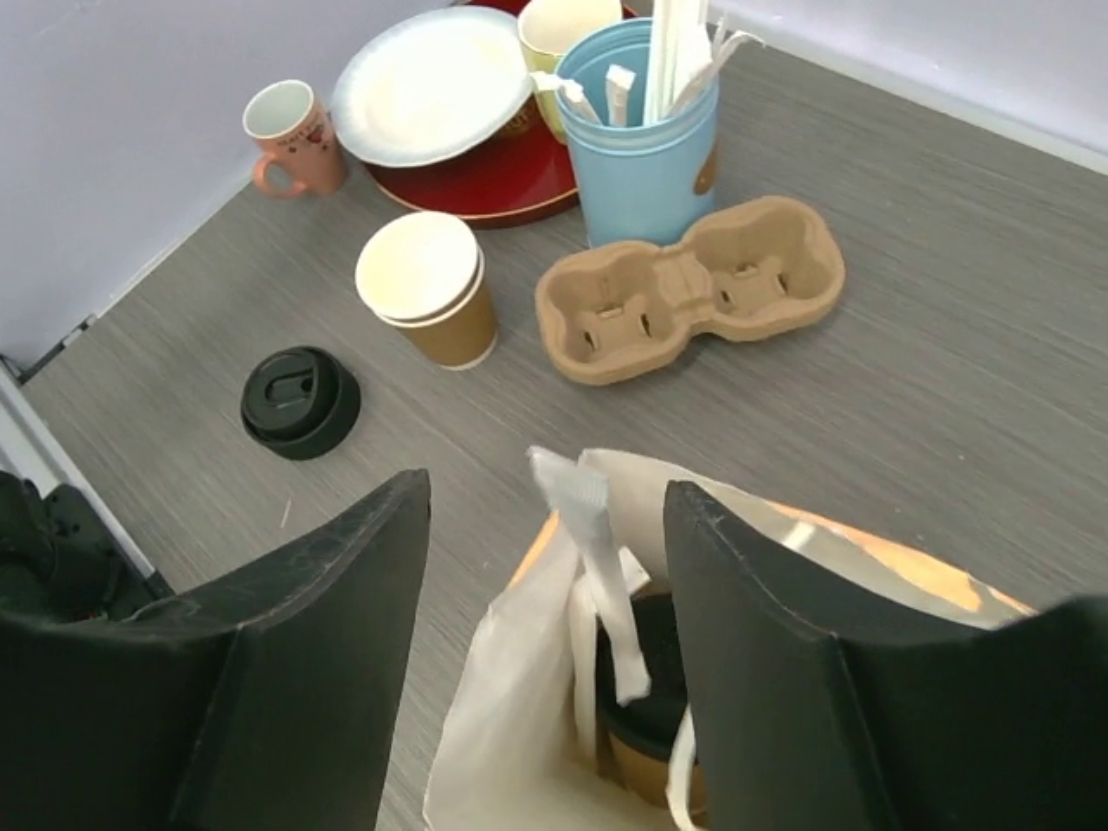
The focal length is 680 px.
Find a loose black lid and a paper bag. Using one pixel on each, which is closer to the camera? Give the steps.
Loose black lid: pixel (300, 400), depth: about 51.6 cm
Paper bag: pixel (494, 727), depth: about 20.1 cm
Compare the depths: 20.1 < 51.6
Closer: paper bag
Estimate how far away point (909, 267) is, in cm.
51.3
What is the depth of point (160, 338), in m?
0.629
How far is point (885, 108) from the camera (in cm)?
58.0
